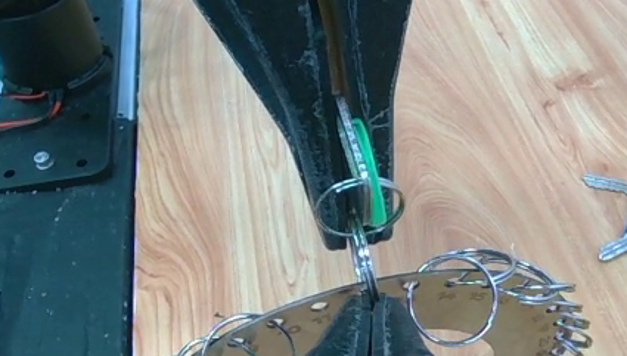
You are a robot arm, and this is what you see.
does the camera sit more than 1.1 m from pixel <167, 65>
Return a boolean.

false

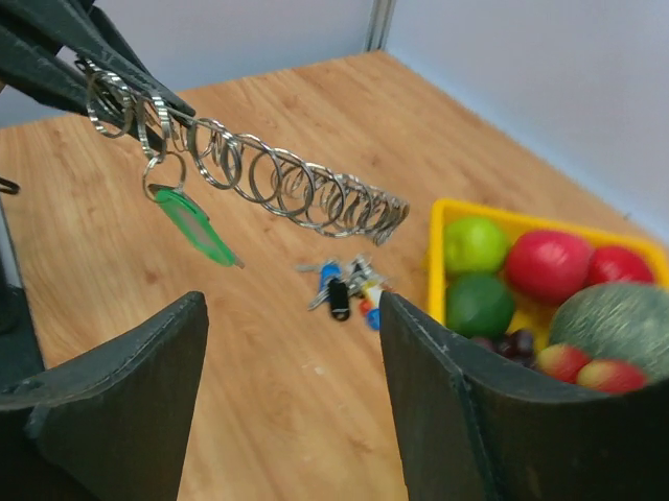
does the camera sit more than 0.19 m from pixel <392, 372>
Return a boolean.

false

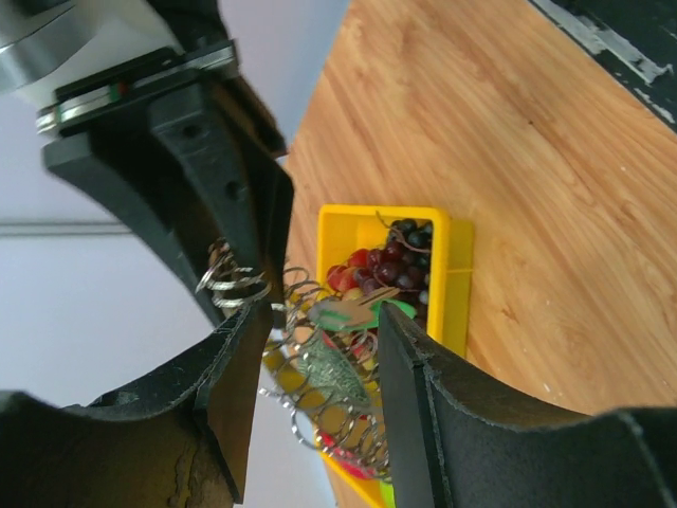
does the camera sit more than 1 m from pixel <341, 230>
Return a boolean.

false

